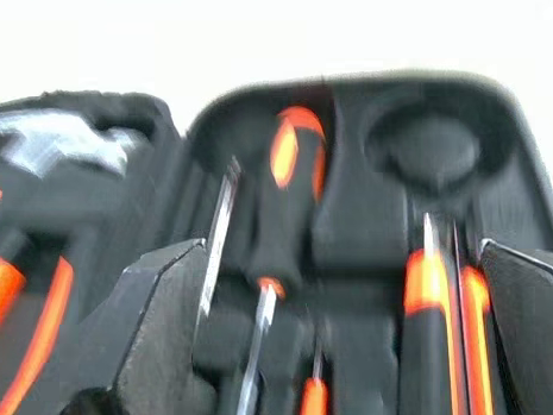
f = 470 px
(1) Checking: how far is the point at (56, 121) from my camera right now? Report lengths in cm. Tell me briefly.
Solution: It's roughly 23.7 centimeters from the lens.
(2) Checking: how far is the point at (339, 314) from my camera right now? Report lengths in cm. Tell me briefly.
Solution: It's roughly 15.3 centimeters from the lens.
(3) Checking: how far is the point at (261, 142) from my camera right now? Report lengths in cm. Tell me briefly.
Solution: It's roughly 21.5 centimeters from the lens.
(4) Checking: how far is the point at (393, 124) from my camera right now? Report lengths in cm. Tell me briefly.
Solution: It's roughly 20.1 centimeters from the lens.
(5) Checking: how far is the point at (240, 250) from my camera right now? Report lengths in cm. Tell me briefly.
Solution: It's roughly 17.4 centimeters from the lens.
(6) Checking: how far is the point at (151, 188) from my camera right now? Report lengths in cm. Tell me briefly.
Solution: It's roughly 19.5 centimeters from the lens.
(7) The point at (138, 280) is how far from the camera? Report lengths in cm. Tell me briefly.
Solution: It's roughly 7.5 centimeters from the lens.
